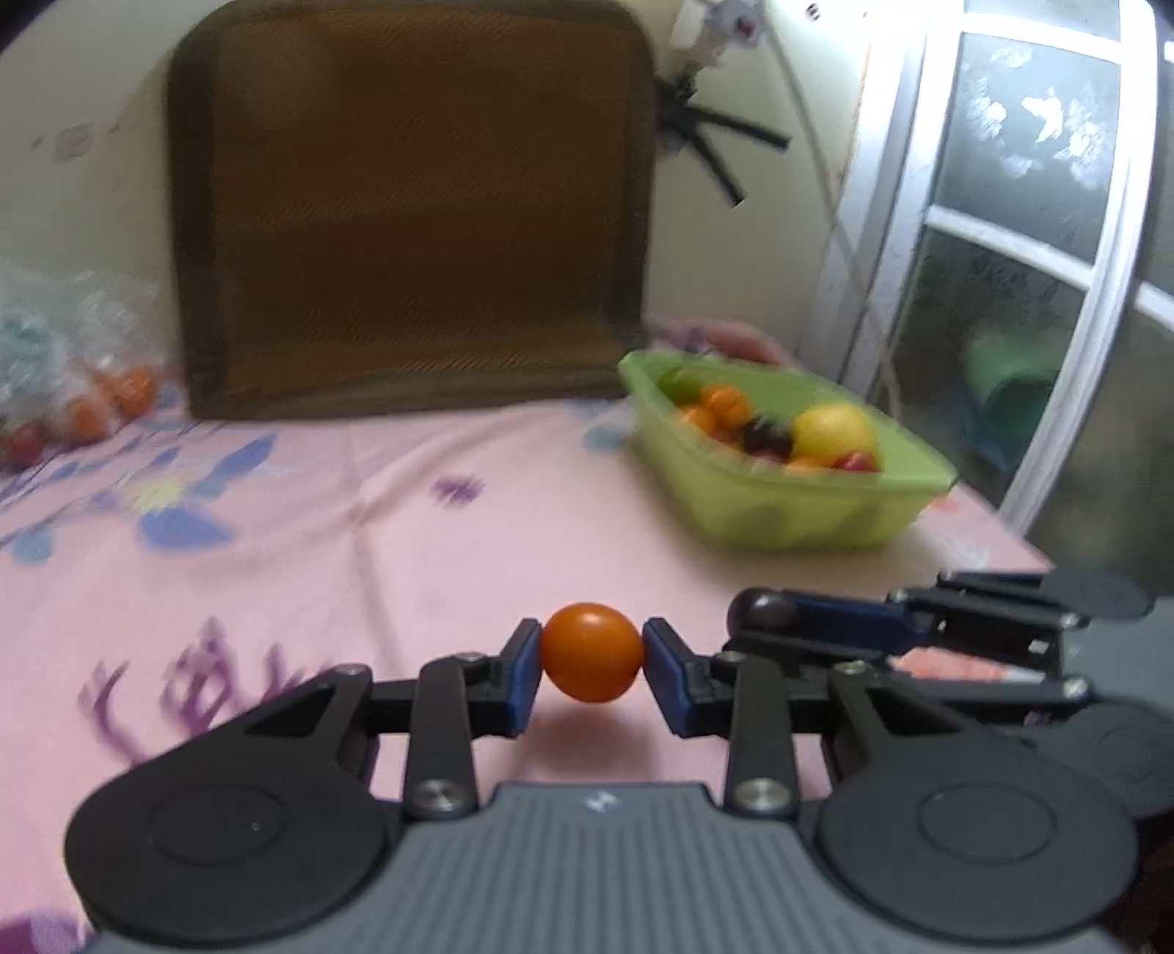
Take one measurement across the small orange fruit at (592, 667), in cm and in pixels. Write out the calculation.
Physical size ~ 2.8 cm
Edges: (592, 602), (592, 703)
Apparent size = 703 - 602 = 101 px
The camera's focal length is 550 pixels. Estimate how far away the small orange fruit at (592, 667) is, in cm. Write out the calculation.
Depth = focal length * physical size / apparent size = 550 * 2.8 / 101 = 15.2 cm
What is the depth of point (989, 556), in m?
0.309
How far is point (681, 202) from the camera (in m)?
0.452
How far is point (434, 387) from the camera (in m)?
0.368
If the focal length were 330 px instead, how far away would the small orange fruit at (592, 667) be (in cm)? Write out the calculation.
Depth = focal length * physical size / apparent size = 330 * 2.8 / 101 = 9.1 cm
